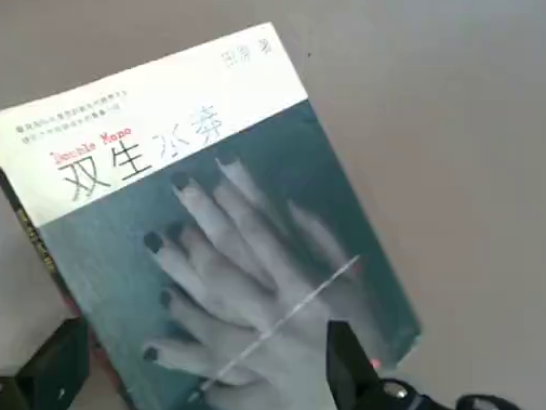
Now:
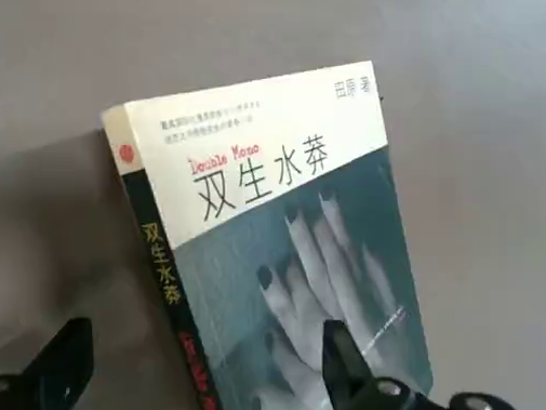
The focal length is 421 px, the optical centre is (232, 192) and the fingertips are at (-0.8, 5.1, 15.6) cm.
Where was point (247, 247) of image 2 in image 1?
[129, 218]
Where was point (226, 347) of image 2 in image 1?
[108, 305]
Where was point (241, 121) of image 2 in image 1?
[108, 111]
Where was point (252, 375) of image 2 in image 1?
[143, 328]
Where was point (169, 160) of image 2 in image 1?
[28, 157]
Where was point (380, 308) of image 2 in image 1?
[321, 259]
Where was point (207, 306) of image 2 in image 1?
[82, 272]
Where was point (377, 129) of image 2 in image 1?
[291, 85]
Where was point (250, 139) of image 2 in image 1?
[120, 124]
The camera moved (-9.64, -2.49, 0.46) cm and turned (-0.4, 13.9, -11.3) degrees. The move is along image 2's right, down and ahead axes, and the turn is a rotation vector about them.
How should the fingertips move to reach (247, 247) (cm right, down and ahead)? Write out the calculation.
Same point in image 1: (129, 218)
Lens distortion: small
With the camera's turn undone = (129, 218) rotated by (0.4, -13.9, 11.3) degrees = (9, 184)
Disparity in x = 9 - 247 = -238 px
Pixels from centre = 9 - 232 = -223 px
Depth = (focal length · move right - pixels from centre · move ahead) / disparity = (421 · (-9.64) - (-223) · 0.46) / (-238) = (-4058.44 - (-102.58)) / (-238) = -3955.86 / (-238) = 16.6 cm
Right of the camera = (x - centre x) · depth / focal length = (247 - 232) · 16.6 / 421 = 0.6 cm
Down from the camera = (y - centre y) · depth / focal length = (247 - 192) · 16.6 / 421 = 2.2 cm
From the fingertips = (right, down, depth) - fingertips = (0.6, 2.2, 16.6) - (-0.8, 5.1, 15.6) = (1.4, -2.9, 1.0) cm
Is that point where the fingertips would close? no
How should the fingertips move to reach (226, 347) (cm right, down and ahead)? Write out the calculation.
Same point in image 1: (108, 305)
Lens distortion: small
With the camera's turn undone = (108, 305) rotated by (0.4, -13.9, 11.3) degrees = (-36, 275)
Disparity in x = -36 - 226 = -262 px
Pixels from centre = -36 - 232 = -268 px
Depth = (focal length · move right - pixels from centre · move ahead) / disparity = (421 · (-9.64) - (-268) · 0.46) / (-262) = (-4058.44 - (-123.28)) / (-262) = -3935.16 / (-262) = 15.0 cm
Right of the camera = (x - centre x) · depth / focal length = (226 - 232) · 15.0 / 421 = -0.2 cm
Down from the camera = (y - centre y) · depth / focal length = (347 - 192) · 15.0 / 421 = 5.5 cm
From the fingertips = (right, down, depth) - fingertips = (-0.2, 5.5, 15.0) - (-0.8, 5.1, 15.6) = (0.6, 0.4, -0.6) cm
Is that point where the fingertips would close? yes
